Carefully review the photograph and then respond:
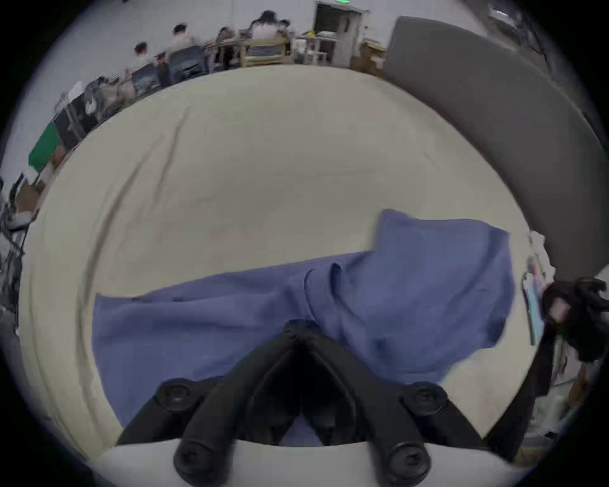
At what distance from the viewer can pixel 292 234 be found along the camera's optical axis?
0.561 ft

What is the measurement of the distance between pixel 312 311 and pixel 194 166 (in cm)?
24.2

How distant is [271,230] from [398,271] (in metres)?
0.131

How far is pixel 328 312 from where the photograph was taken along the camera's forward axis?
0.141m

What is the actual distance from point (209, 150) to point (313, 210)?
0.636 ft

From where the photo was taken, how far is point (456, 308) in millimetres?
144

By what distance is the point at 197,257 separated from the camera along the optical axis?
6.00 inches

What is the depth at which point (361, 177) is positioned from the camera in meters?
0.217

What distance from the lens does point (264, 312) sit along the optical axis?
139 millimetres

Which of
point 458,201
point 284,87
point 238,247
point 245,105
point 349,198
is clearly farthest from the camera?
point 284,87

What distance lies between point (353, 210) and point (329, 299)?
3.92 inches

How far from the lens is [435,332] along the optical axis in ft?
0.442

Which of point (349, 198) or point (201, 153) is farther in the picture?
point (201, 153)

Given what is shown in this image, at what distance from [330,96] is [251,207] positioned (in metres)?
0.416

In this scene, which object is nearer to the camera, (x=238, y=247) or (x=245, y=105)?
(x=238, y=247)

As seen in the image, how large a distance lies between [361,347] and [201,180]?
25.3cm

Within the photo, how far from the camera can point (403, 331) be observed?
13.6 centimetres

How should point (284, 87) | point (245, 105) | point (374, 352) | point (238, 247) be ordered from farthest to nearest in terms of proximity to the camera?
point (284, 87)
point (245, 105)
point (238, 247)
point (374, 352)

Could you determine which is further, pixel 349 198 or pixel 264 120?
pixel 264 120

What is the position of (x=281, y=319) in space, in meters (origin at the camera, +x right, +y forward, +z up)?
(-0.019, 0.139, -0.062)

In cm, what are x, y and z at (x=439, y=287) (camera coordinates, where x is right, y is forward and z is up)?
(14.5, 15.7, -4.7)

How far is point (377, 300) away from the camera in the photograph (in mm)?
148

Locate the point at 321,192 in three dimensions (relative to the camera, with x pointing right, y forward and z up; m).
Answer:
(0.019, 0.198, 0.059)
